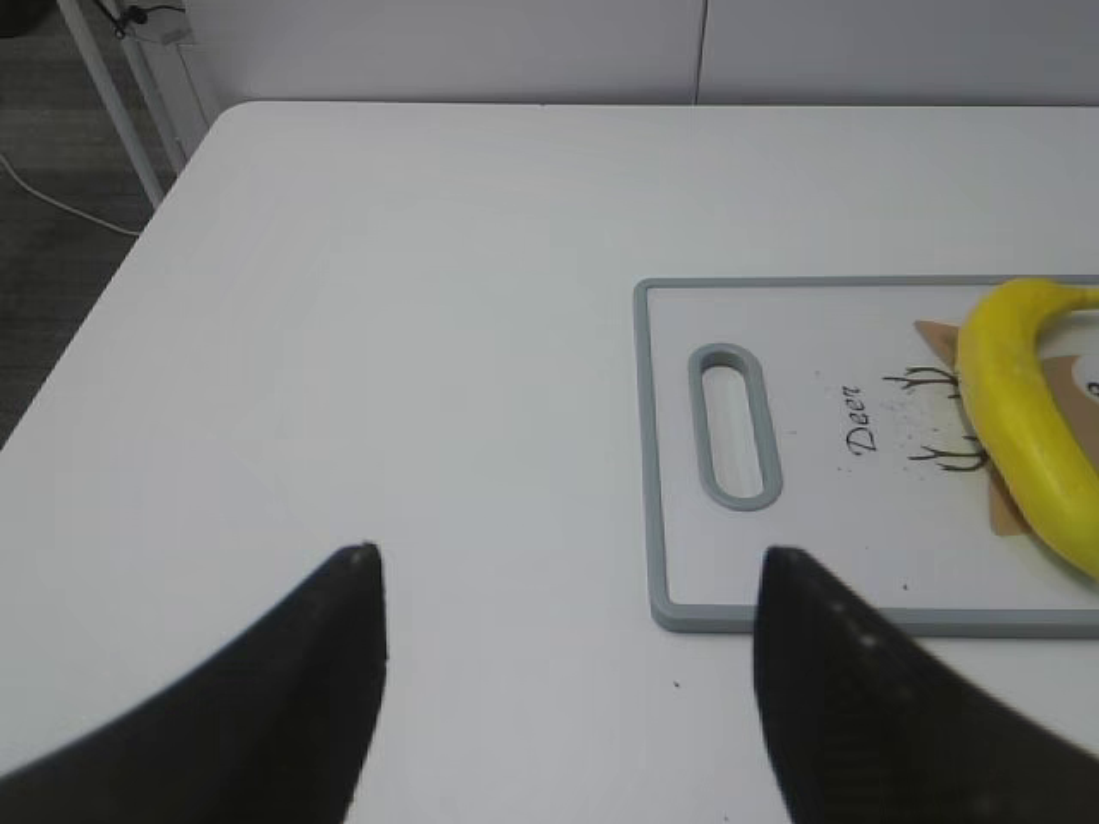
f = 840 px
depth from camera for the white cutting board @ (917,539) Somewhere near 386 millimeters.
